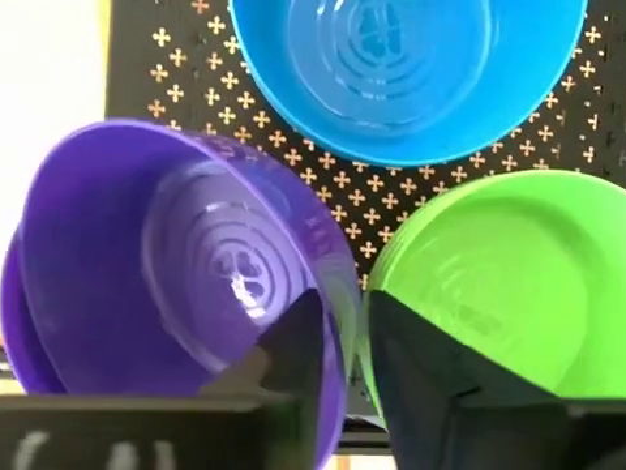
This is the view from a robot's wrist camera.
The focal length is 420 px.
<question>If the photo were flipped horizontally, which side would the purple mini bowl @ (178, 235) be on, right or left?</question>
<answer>Right.</answer>
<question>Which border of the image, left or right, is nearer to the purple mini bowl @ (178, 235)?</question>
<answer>Left.</answer>
